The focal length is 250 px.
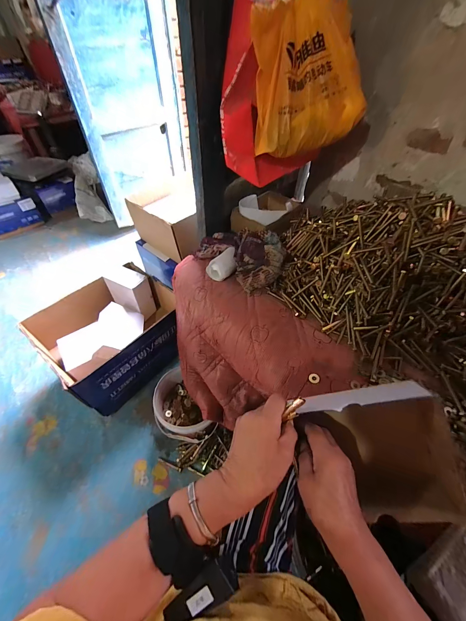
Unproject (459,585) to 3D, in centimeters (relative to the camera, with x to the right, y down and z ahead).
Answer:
(28.9, 35.1, 32.1)

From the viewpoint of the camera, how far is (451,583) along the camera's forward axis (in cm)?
32.4

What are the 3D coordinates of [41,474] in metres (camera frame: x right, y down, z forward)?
(-0.609, 0.521, 0.798)

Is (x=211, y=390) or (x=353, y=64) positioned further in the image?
(x=211, y=390)

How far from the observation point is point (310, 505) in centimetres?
28.1

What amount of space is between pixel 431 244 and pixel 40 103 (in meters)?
2.31

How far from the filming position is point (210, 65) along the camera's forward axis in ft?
1.58

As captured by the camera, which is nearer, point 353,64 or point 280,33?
point 280,33

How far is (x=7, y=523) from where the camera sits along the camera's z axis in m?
0.72

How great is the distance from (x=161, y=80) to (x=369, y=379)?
168.3cm

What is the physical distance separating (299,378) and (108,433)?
0.75m

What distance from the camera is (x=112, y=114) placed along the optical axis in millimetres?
1253

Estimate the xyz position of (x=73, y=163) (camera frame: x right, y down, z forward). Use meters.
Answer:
(-1.172, -1.081, 1.852)

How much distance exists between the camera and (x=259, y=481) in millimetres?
265

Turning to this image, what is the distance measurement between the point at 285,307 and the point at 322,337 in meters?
0.11

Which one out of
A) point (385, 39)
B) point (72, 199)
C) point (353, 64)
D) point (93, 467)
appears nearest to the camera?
point (353, 64)

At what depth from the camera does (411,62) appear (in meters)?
0.56

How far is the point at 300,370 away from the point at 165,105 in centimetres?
161.2

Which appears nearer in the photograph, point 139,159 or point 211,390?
point 211,390

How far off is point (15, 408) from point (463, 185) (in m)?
1.55

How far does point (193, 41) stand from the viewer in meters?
0.44

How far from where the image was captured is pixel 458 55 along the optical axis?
1.663 feet

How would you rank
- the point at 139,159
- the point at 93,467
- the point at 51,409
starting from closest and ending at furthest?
the point at 93,467 → the point at 51,409 → the point at 139,159
